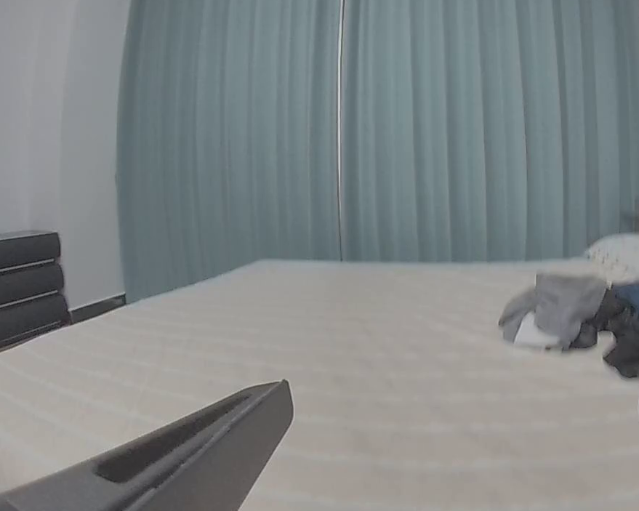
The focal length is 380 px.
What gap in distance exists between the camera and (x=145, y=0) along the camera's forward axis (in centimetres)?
237.5

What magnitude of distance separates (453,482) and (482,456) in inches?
2.22

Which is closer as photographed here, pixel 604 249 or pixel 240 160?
pixel 604 249

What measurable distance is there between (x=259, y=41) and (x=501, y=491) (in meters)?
2.361

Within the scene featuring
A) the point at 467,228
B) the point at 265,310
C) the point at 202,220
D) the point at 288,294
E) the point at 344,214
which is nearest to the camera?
the point at 265,310

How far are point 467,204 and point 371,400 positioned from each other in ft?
4.798

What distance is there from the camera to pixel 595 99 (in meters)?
1.451

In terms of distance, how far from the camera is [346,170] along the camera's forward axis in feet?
6.592

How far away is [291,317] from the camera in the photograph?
103.1 cm

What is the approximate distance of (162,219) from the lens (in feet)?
8.322

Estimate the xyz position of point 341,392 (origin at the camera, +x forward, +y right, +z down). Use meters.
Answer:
(0.625, 0.027, 0.226)

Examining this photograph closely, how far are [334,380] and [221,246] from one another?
1.847 metres

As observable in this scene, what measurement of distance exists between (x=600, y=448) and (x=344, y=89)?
1.964 m

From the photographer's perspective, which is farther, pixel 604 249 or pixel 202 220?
pixel 202 220

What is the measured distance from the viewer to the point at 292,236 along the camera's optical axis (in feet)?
7.195

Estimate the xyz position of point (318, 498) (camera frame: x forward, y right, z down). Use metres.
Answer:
(0.401, -0.018, 0.269)

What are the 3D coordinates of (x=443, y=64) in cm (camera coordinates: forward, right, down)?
(171.4, 59.0, -98.8)

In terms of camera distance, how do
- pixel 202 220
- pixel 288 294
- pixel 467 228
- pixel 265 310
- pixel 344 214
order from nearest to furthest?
pixel 265 310
pixel 288 294
pixel 467 228
pixel 344 214
pixel 202 220

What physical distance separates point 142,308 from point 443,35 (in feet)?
5.906

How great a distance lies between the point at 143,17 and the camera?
239.6cm

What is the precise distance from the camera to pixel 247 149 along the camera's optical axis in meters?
2.217

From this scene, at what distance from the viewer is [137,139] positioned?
99.66 inches

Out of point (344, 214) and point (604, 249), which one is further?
point (344, 214)
